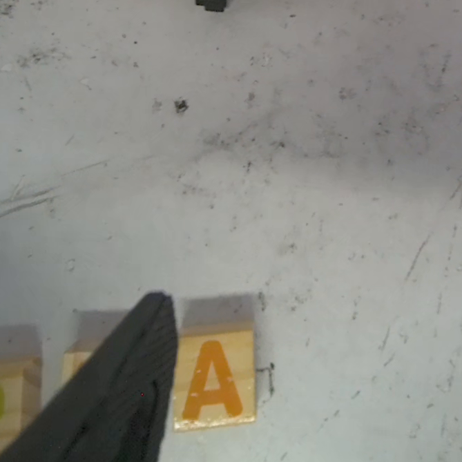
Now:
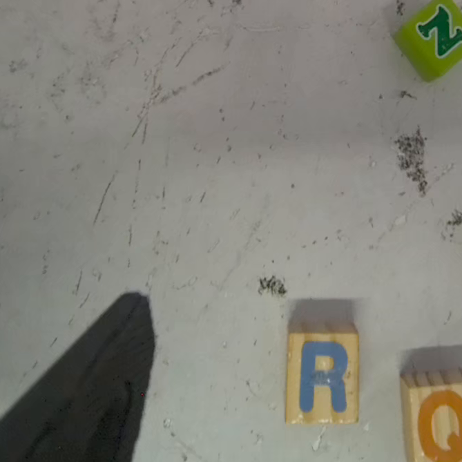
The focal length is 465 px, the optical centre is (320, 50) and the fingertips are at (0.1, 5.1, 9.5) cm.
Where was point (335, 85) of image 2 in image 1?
out of view
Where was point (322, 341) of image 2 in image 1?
out of view
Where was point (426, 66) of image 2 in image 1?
out of view
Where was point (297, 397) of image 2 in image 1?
out of view
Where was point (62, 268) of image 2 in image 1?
[371, 318]
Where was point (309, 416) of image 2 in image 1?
out of view
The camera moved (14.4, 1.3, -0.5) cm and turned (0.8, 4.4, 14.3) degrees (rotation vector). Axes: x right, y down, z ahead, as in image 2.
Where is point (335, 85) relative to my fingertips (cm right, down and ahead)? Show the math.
Match in image 1: out of view, so can't triangulate
Depth ≈ 23.1 cm
Right of the camera = (x − centre x) × depth ÷ focal length = (335 − 320) × 23.1 ÷ 465 = 0.7 cm
Down from the camera = (y − centre y) × depth ÷ focal length = (85 − 50) × 23.1 ÷ 465 = 1.7 cm
From the fingertips = (right, down, depth) − fingertips = (0.7, 1.7, 23.1) − (0.1, 5.1, 9.5) = (0.6, -3.4, 13.6) cm
Would the fingertips close on that exact spot? no
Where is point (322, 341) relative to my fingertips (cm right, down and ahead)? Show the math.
Match in image 1: out of view, so can't triangulate
Depth ≈ 19.0 cm
Right of the camera ≈ 0.1 cm
Down from the camera ≈ 11.1 cm
From the fingertips = (right, down, depth) − fingertips = (0.1, 11.1, 19.0) − (0.1, 5.1, 9.5) = (0.0, 6.0, 9.5) cm
Would the fingertips close on that exact spot? no
